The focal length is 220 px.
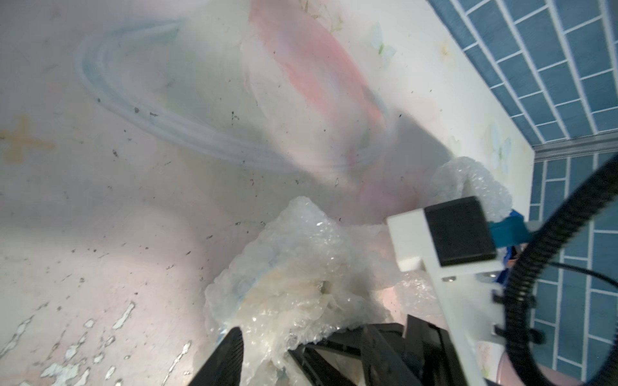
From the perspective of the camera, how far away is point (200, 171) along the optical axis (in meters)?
0.159

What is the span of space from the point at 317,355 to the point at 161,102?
18.9 cm

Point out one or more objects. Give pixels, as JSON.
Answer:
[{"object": "wrap", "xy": [301, 267]}, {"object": "bowl", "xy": [254, 284]}]

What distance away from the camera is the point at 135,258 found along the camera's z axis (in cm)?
14.0

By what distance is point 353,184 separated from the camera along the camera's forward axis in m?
0.236

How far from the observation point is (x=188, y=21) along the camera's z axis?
0.154m

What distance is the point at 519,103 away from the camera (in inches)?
18.55

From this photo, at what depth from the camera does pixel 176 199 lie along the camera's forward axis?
0.496 ft

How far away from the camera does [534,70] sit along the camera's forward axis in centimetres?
40.2

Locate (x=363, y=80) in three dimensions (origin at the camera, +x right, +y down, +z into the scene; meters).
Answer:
(0.068, -0.131, 0.244)

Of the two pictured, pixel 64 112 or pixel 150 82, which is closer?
pixel 64 112

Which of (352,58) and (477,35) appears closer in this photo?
(352,58)

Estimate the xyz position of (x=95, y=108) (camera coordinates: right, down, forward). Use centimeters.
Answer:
(-12.4, -5.4, 12.9)

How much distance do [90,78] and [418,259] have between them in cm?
21.0

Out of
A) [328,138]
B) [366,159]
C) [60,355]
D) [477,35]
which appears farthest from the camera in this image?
[477,35]

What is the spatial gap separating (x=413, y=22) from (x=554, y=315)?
70.0 centimetres

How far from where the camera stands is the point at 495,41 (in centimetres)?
36.7

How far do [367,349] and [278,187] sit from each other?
0.439 feet
